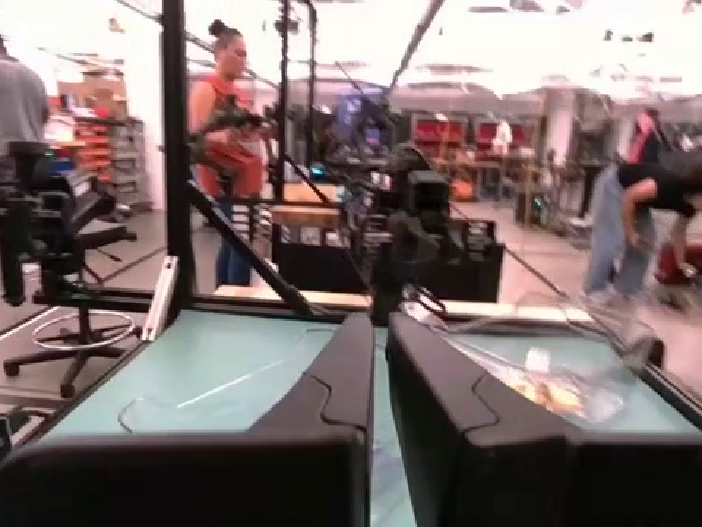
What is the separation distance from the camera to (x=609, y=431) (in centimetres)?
55.8

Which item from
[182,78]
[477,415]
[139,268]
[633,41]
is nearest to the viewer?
[477,415]

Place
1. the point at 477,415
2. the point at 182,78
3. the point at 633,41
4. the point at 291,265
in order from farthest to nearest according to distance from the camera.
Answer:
the point at 633,41 > the point at 291,265 > the point at 182,78 > the point at 477,415

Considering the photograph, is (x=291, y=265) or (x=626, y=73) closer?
(x=291, y=265)

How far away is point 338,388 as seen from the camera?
0.07 meters

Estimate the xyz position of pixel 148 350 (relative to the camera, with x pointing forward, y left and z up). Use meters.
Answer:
(0.690, 0.302, -0.129)

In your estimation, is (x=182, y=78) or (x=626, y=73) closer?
(x=182, y=78)

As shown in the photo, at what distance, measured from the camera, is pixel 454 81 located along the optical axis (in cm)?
467.8

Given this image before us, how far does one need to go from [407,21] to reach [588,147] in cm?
216.9

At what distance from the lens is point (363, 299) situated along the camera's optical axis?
97.1cm

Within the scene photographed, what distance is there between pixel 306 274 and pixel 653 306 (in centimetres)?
323.2

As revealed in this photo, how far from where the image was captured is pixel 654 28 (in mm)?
4454

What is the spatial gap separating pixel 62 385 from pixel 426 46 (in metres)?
4.19

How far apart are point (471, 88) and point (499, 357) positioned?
4484 mm

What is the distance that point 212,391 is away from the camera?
587 mm

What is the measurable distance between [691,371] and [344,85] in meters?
3.31

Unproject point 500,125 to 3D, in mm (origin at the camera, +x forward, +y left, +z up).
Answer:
(4779, -1487, 1377)

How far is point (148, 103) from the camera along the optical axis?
189.81 inches

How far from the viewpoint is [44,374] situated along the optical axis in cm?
214.9

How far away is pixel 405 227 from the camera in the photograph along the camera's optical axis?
0.61m

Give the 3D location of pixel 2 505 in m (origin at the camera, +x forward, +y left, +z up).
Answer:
(0.035, 0.027, -0.019)

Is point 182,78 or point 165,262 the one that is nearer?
point 182,78

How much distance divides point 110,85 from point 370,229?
494.4 centimetres
